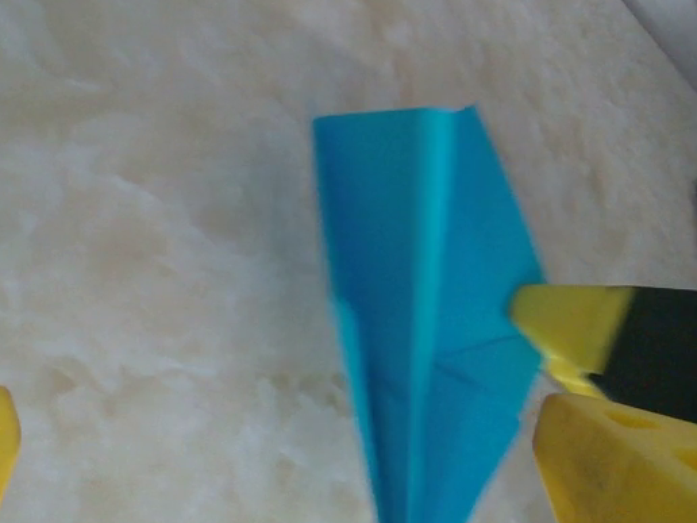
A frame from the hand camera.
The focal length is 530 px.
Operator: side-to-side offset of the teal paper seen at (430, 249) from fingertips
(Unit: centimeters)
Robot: 5.1 centimeters to the right or so.
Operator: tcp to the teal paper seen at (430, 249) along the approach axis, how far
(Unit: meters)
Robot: Roughly 0.087 meters ahead of the tips.
